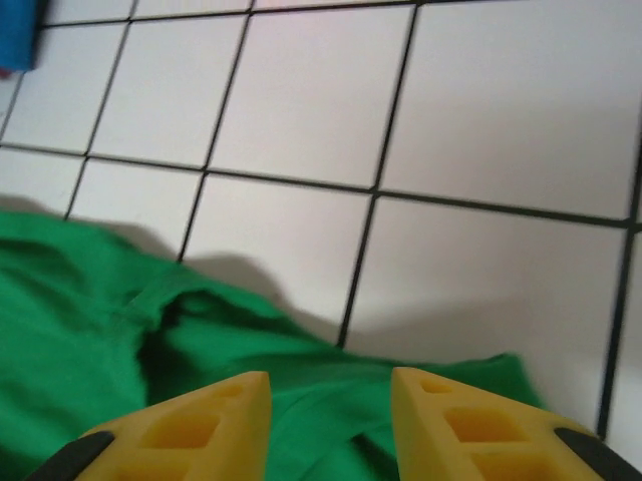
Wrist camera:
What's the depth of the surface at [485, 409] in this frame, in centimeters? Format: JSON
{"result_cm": 7.0}
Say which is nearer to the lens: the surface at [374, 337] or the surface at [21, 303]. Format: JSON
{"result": "surface at [374, 337]"}
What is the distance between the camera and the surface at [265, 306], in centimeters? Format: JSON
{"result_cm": 18.4}
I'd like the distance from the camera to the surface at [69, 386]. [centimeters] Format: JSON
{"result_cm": 22.1}
